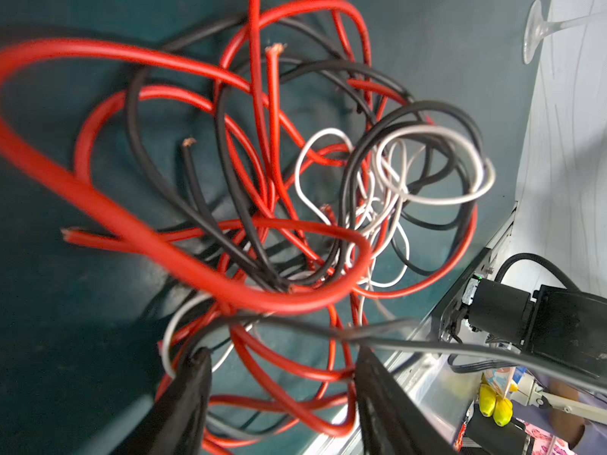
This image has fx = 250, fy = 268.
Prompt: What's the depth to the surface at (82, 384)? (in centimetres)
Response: around 7.4 centimeters

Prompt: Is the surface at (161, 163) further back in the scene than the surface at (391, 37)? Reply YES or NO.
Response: NO

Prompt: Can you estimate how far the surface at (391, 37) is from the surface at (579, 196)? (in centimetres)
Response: around 55.1 centimeters

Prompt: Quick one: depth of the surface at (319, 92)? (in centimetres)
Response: around 11.8 centimeters

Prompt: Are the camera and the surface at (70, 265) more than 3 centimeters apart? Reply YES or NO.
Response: YES

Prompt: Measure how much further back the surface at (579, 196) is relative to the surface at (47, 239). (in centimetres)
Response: around 42.8 centimeters

